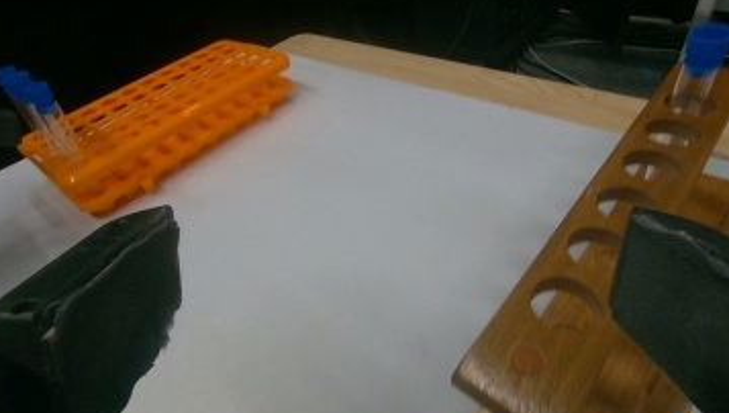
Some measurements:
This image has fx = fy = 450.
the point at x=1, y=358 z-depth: 5.4 centimeters
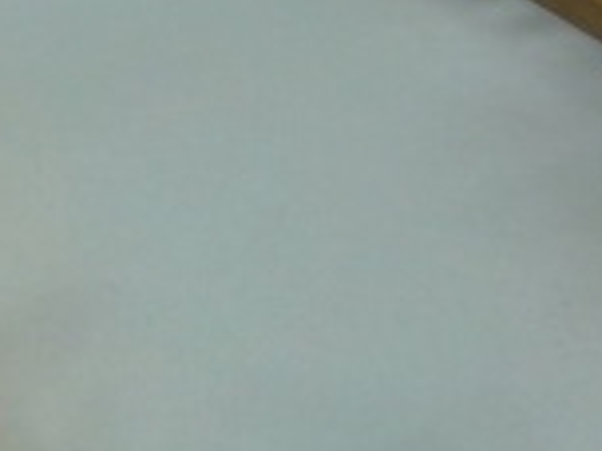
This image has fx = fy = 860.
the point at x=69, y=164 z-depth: 26.1 centimeters
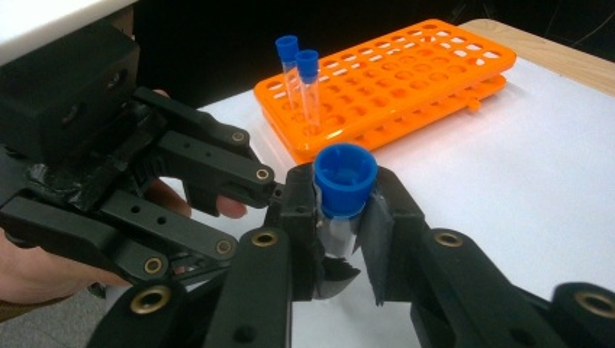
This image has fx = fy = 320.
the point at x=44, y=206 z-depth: 10.5 centimeters
